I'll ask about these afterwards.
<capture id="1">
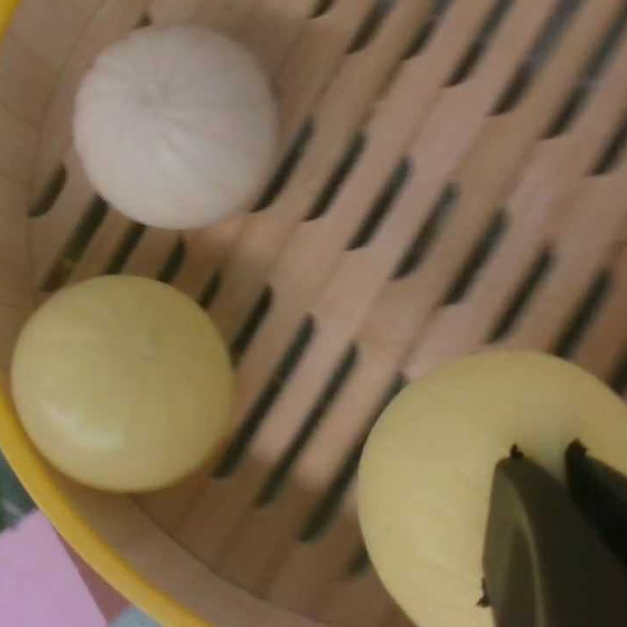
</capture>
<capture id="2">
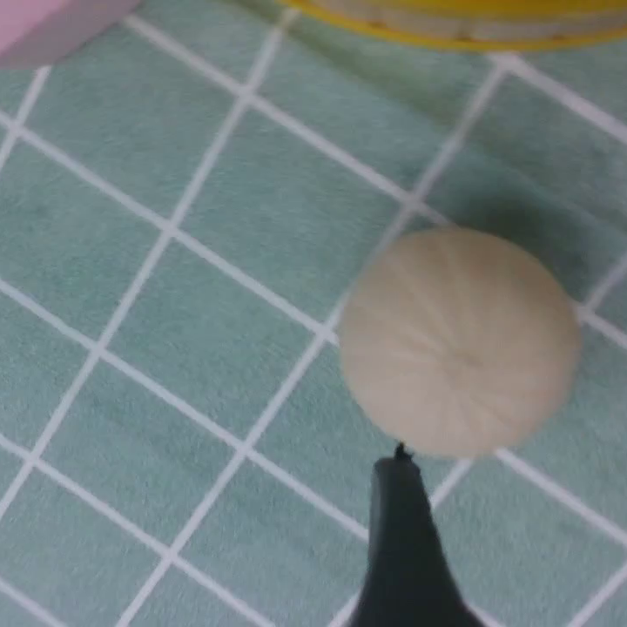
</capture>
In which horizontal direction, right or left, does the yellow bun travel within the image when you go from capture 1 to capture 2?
right

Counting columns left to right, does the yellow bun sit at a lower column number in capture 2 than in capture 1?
no

